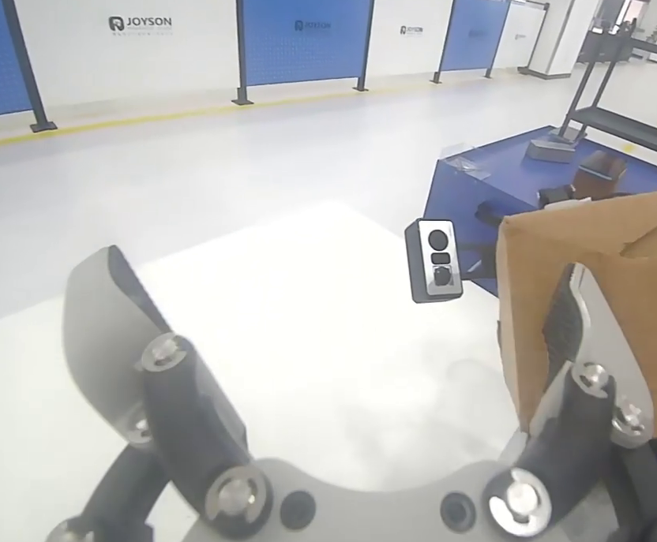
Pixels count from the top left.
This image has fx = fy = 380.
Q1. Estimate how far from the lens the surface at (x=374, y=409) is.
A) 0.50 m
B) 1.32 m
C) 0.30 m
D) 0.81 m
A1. A) 0.50 m

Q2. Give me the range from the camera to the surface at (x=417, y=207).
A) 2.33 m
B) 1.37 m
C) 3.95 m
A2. A) 2.33 m

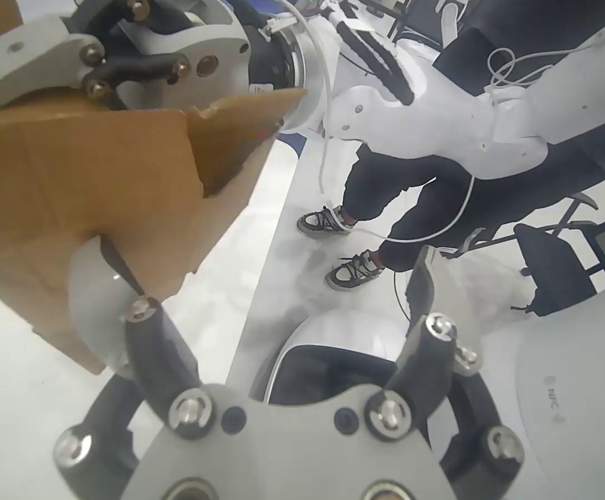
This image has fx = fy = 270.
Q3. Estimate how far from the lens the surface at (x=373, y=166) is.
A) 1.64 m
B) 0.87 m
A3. B) 0.87 m

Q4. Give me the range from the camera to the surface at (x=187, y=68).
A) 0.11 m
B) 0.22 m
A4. A) 0.11 m

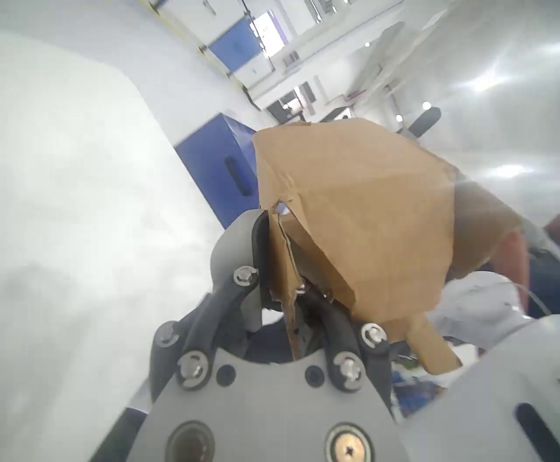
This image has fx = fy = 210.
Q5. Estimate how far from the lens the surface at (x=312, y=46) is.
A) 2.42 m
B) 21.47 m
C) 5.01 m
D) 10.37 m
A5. C) 5.01 m

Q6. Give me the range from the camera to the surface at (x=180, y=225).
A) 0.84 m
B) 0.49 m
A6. B) 0.49 m

